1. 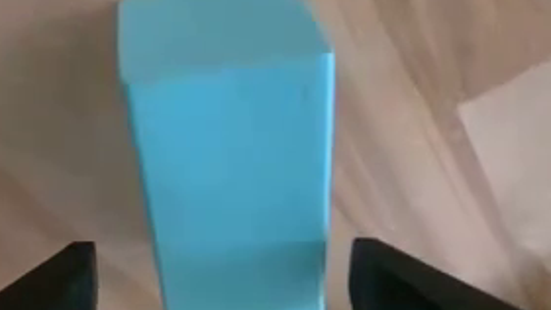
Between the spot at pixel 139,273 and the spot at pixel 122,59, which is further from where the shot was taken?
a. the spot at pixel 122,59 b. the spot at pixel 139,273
b
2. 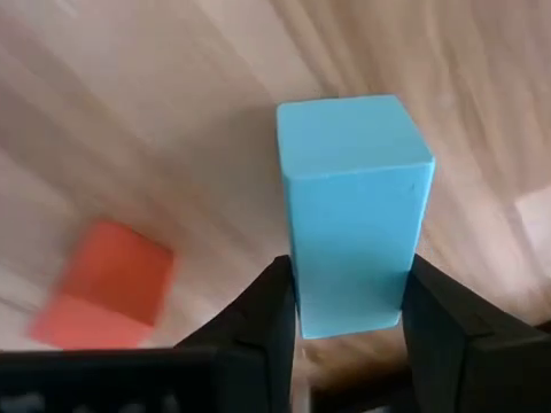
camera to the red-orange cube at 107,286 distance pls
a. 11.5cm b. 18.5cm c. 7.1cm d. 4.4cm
a
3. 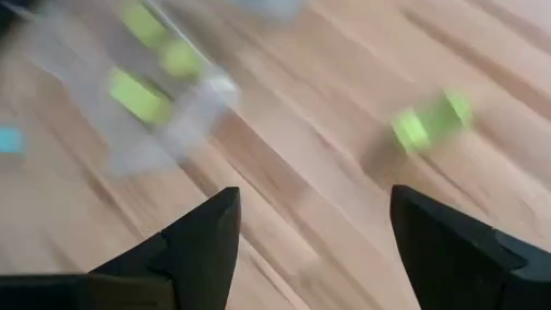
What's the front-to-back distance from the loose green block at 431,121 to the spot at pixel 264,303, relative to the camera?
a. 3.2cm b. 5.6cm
b
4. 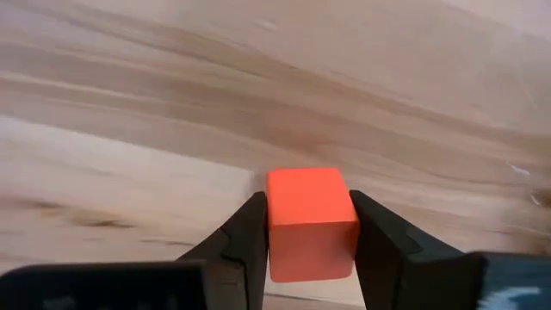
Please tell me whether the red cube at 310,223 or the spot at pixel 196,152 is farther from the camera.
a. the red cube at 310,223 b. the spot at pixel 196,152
b
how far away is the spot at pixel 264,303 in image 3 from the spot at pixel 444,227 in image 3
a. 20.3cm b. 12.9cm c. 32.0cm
c
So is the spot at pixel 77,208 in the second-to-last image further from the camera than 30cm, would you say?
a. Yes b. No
a
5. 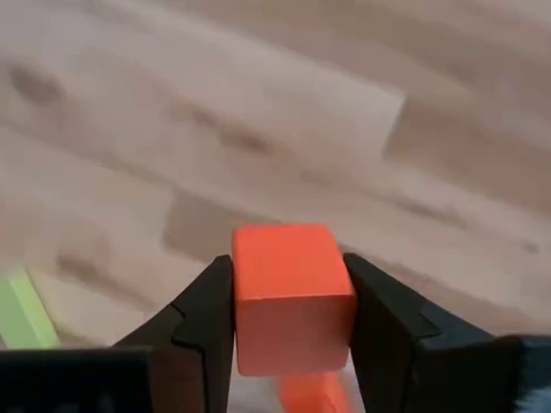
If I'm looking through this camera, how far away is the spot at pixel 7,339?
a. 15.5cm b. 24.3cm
b
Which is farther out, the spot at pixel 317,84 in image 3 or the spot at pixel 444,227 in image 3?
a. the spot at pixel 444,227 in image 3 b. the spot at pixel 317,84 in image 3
b
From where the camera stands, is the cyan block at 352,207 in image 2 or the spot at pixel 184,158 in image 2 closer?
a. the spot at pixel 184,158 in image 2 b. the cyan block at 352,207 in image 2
b
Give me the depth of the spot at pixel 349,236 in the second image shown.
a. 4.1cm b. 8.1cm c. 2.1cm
b
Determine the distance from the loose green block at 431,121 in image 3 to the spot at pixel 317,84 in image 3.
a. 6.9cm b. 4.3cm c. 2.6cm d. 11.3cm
d
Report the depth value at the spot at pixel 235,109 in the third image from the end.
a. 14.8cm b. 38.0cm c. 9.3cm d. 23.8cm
b
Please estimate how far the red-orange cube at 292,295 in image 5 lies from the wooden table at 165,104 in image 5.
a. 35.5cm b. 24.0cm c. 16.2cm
c
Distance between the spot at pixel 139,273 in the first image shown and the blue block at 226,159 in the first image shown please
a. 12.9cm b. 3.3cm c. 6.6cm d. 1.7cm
c
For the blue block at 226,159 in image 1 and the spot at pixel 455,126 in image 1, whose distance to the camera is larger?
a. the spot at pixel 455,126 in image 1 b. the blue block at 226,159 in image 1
a
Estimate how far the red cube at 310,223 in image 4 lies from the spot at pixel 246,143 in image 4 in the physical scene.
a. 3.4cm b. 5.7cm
b
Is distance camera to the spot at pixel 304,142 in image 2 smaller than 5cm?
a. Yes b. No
b
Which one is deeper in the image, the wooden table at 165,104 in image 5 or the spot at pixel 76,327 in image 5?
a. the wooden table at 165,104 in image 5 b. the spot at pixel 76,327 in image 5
b
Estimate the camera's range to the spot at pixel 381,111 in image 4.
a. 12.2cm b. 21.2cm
a
